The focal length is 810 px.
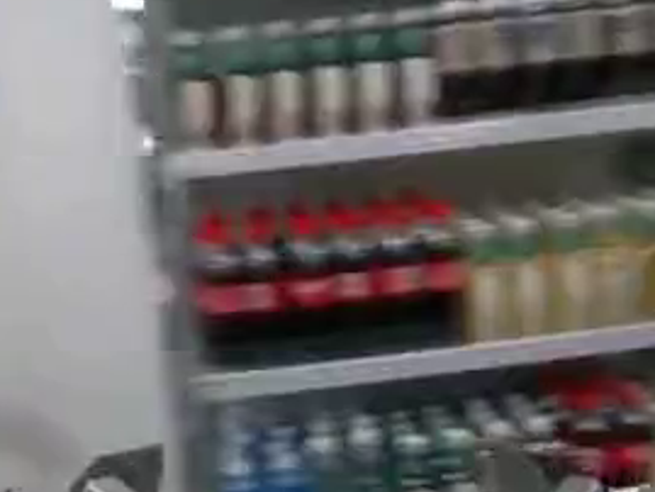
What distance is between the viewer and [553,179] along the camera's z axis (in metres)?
1.68

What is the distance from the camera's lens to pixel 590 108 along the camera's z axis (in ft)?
4.35

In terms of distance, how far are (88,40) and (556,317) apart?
1141 millimetres

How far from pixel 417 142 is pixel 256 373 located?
0.45 m

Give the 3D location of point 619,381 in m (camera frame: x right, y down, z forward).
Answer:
(0.503, 0.235, 1.415)

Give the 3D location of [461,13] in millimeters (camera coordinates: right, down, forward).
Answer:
(212, -373, 1312)

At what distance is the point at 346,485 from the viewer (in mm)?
1316

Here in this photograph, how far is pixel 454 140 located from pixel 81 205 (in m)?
0.90

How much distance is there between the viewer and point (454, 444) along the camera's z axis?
1334 millimetres

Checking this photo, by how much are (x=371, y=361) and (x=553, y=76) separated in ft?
1.82

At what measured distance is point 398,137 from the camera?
1288 millimetres

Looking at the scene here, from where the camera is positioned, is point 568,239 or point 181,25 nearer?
point 568,239

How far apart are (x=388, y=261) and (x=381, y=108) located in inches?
9.75

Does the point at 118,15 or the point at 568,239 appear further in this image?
the point at 118,15

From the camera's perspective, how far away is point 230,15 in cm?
153.6

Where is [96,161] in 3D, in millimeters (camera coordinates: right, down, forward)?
(-519, -187, 1774)

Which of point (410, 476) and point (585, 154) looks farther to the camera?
point (585, 154)

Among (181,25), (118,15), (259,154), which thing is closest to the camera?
(259,154)

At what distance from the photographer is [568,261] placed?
1.34 m

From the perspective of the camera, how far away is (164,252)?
115.8 cm

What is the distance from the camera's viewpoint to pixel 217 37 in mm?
1272

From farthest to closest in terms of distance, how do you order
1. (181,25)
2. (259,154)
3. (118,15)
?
1. (118,15)
2. (181,25)
3. (259,154)

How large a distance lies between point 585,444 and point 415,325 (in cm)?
34.4
